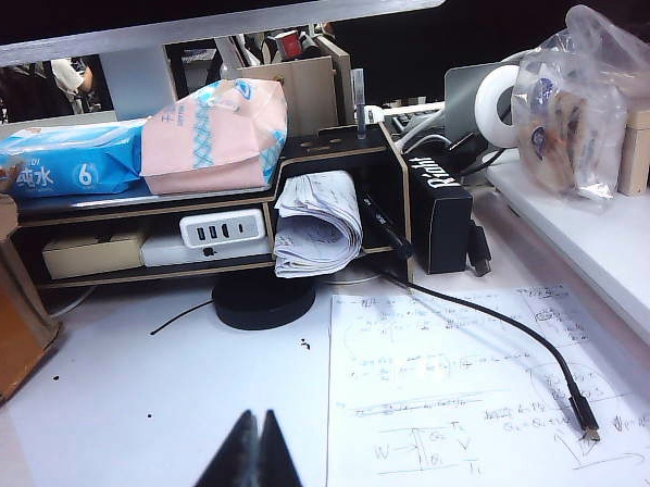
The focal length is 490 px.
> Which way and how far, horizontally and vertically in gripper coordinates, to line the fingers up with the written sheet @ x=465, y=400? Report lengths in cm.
right: 11.4, down: 20.0
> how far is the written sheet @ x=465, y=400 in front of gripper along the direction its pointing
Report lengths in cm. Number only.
16.8
